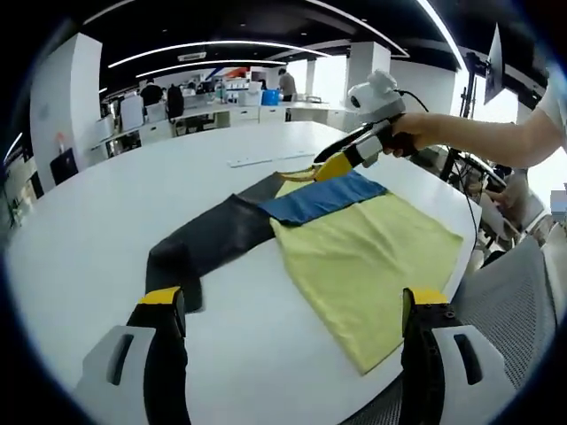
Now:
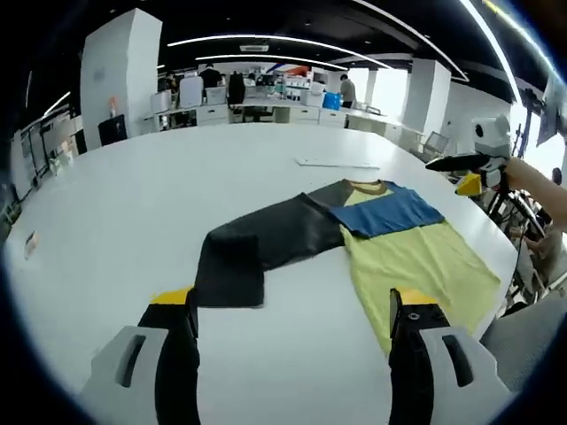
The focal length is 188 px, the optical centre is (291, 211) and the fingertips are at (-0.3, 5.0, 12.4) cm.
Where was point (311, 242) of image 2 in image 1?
[240, 240]
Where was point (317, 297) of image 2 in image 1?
[253, 291]
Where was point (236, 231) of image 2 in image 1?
[171, 243]
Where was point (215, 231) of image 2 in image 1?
[156, 247]
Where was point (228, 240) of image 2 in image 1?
[165, 253]
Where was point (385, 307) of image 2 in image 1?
[327, 289]
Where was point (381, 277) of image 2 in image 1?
[318, 260]
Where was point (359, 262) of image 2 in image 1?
[291, 250]
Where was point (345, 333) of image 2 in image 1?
[287, 320]
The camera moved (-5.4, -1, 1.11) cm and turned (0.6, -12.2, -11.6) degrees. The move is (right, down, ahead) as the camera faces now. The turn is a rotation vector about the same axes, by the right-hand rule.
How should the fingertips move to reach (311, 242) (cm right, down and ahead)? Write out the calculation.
In image 1: (240, 240)
Lens distortion: small
With the camera's turn undone = (240, 240) rotated by (-0.6, 12.2, 11.6) degrees = (276, 234)
Shift in x = 276 - 311 = -35 px
Pixels from centre = 276 - 291 = -15 px
Depth = (focal length · move right - pixels from centre · move ahead) / shift = (188 · (-5.4) - (-15) · 1.11) / (-35) = (-1015.2 - (-16.65)) / (-35) = -998.55 / (-35) = 28.5 cm
Right of the camera = (x - centre x) · depth / focal length = (311 - 291) · 28.5 / 188 = 3.0 cm
Down from the camera = (y - centre y) · depth / focal length = (242 - 211) · 28.5 / 188 = 4.7 cm
Offset = (right, down, depth) - fingertips = (3.0, 4.7, 28.5) - (-0.3, 5.0, 12.4) = (3.3, -0.3, 16.1) cm
Between the fingers? no
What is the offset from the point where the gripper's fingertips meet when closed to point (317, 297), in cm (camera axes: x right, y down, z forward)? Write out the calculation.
In image 1: (253, 291)
Lens distortion: too large to triangulate
Estimated depth ≈ 21.3 cm
Right of the camera ≈ 3.2 cm
Down from the camera ≈ 10.6 cm
Offset = (right, down, depth) - fingertips = (3.2, 10.6, 21.3) - (-0.3, 5.0, 12.4) = (3.5, 5.6, 8.9) cm
Between the fingers? no
